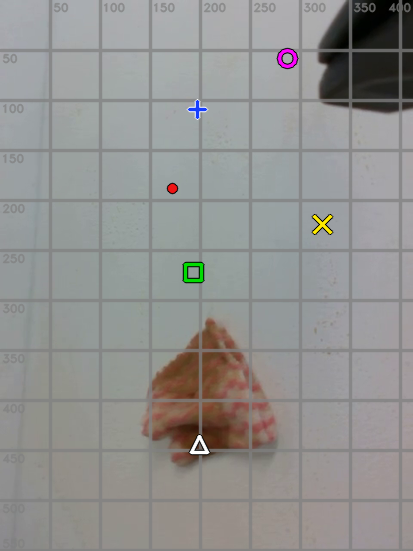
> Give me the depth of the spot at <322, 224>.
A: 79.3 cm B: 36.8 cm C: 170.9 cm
B
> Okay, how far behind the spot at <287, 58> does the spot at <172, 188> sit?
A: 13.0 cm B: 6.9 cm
B
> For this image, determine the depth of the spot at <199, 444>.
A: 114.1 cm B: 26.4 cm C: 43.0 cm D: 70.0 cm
C
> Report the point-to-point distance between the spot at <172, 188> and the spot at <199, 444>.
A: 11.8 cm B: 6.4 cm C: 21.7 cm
C
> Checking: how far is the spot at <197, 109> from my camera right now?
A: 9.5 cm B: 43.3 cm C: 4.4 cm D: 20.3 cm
B
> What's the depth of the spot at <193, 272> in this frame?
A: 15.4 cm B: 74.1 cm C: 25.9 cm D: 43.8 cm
D
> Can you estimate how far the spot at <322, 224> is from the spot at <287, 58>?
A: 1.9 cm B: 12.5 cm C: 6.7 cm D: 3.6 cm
B
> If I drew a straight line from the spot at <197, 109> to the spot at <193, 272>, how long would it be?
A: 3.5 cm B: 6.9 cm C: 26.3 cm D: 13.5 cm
D
